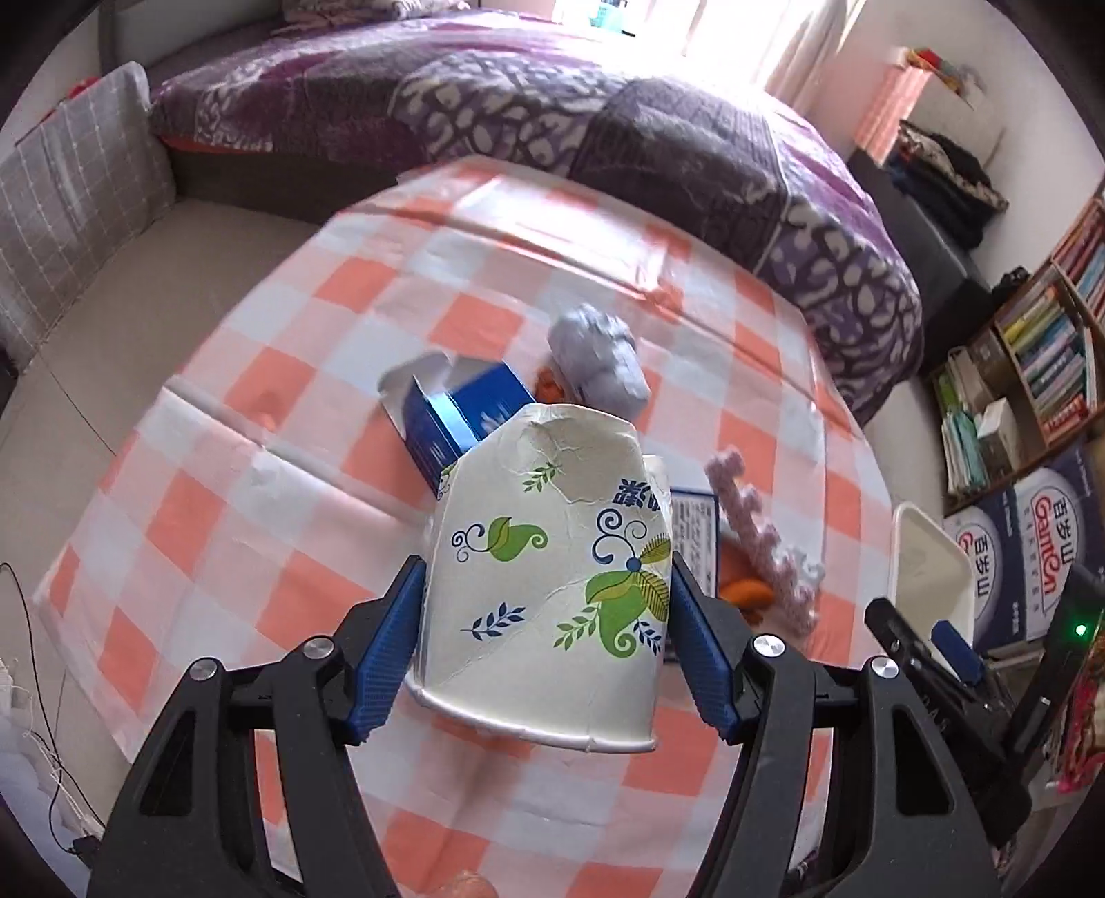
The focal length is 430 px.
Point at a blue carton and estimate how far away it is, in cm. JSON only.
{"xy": [443, 403], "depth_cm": 23.6}
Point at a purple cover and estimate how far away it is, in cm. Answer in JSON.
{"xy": [738, 173], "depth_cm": 39.6}
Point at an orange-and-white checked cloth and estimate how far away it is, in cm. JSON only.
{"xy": [262, 500], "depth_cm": 21.9}
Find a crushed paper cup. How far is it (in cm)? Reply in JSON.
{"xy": [543, 634], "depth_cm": 8.8}
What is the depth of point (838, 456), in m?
0.333
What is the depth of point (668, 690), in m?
0.221
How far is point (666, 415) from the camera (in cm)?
30.4
